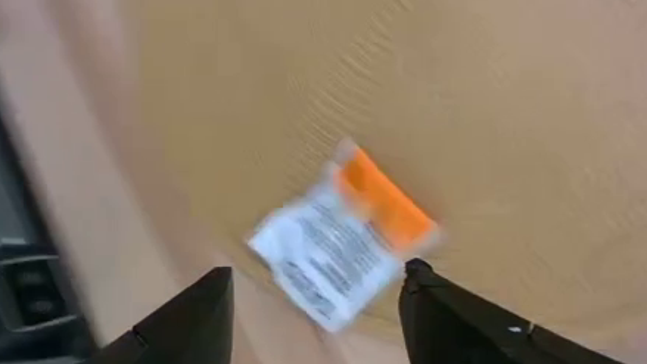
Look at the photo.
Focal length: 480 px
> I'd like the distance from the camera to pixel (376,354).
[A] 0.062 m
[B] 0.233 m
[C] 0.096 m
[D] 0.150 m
B
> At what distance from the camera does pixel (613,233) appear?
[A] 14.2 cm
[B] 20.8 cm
B
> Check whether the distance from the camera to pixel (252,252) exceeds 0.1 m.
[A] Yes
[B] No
A
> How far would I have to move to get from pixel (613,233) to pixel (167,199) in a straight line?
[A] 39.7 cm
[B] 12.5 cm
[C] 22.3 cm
C
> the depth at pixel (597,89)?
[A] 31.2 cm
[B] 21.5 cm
B
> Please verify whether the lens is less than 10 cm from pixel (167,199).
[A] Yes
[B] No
B
